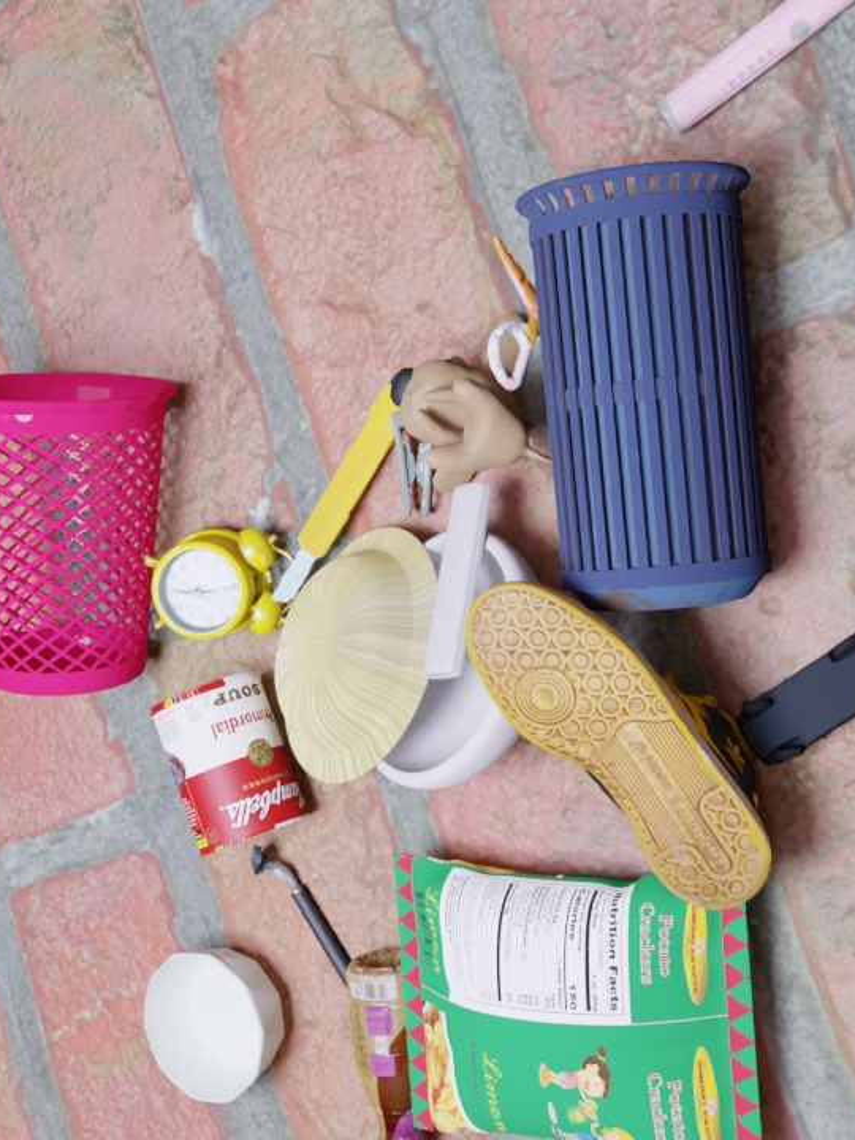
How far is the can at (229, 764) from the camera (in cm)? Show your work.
Edge pixels: (201, 685), (256, 837)
True size parallel to the image plane: about 12.2 cm
Apparent size = sqrt((256 - 201)^2 + (837 - 685)^2) = 162 px
Focal length: about 1450 px
Distance = focal length * true size / apparent size = 1450 * 12.2 / 162 = 109.2 cm
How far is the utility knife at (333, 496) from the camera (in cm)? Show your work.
Edge pixels: (400, 395), (280, 602)
True size parallel to the image plane: about 17.4 cm
Apparent size = sqrt((400 - 280)^2 + (602 - 395)^2) = 239 px
Distance = focal length * true size / apparent size = 1450 * 17.4 / 239 = 105.6 cm
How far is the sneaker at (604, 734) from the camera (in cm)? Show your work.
Edge pixels: (482, 593), (763, 885)
True size parallel to the image plane: about 24.9 cm
Apparent size = sqrt((763 - 482)^2 + (885 - 593)^2) = 405 px
Distance = focal length * true size / apparent size = 1450 * 24.9 / 405 = 89.1 cm
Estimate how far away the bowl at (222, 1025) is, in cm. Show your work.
Edge pixels: (215, 948), (216, 1104)
True size parallel to the image plane: about 12.1 cm
Apparent size = sqrt((216 - 215)^2 + (1104 - 948)^2) = 156 px
Distance = focal length * true size / apparent size = 1450 * 12.1 / 156 = 112.5 cm
